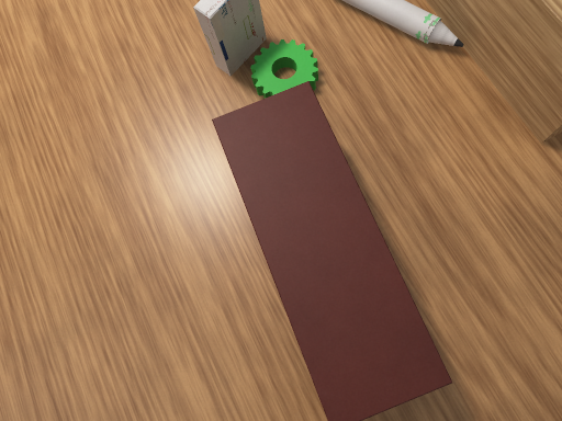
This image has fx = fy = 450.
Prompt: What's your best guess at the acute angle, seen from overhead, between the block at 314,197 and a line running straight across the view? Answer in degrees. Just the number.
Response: 69

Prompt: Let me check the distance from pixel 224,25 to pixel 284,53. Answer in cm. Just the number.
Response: 5

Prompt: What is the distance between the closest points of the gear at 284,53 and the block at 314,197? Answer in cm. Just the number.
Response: 2

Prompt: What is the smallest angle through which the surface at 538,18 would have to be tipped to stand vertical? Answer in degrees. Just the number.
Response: 0

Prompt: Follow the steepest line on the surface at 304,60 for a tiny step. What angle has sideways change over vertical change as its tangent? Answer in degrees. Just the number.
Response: 89

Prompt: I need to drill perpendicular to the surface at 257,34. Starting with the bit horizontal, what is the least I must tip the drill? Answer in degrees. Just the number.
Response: 0

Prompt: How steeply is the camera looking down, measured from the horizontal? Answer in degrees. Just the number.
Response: 73

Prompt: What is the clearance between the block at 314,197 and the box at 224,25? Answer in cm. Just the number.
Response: 6

